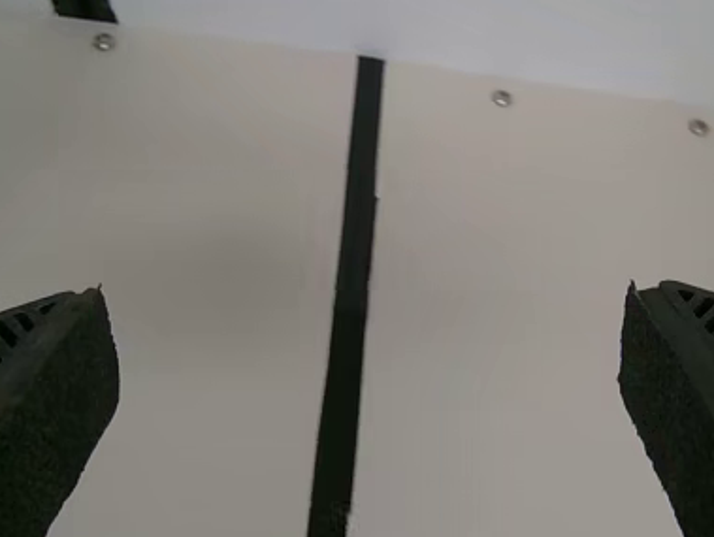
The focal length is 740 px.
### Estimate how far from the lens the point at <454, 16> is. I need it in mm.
Its depth is about 460 mm.

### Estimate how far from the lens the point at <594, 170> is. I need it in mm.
Its depth is about 465 mm.

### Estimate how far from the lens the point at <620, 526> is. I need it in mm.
Its depth is about 355 mm.

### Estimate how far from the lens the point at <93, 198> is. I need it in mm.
Its depth is about 421 mm.

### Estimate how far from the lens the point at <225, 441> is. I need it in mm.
Its depth is about 361 mm.

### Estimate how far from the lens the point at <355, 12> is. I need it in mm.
Its depth is about 465 mm.

